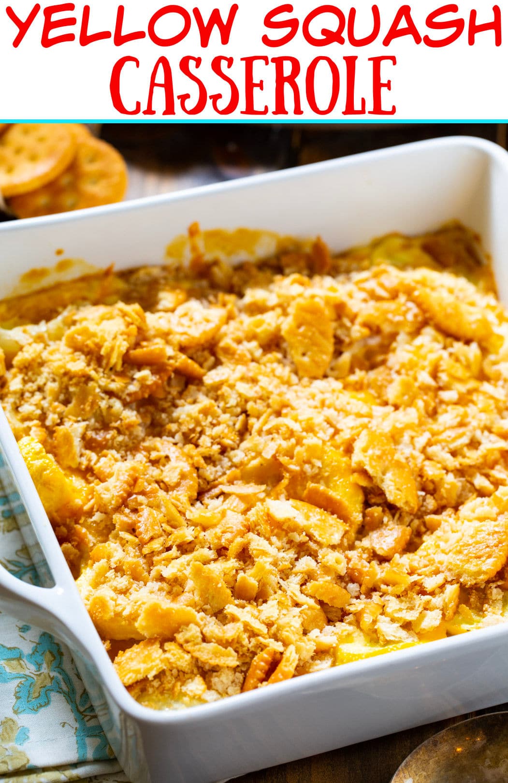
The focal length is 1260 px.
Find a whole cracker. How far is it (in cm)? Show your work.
Pixel: (79, 183)
Edge pixels: (16, 214), (123, 160)
Span in the image = √((123 − 16)² + (214 − 160)²) = 120 px
Physical span ≈ 4.7 cm
Depth = focal length × physical span ÷ span in the image = 1260 × 4.7 ÷ 120 = 49.4 cm
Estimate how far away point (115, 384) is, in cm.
39.5
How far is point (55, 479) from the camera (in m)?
0.38
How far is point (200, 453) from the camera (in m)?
0.39
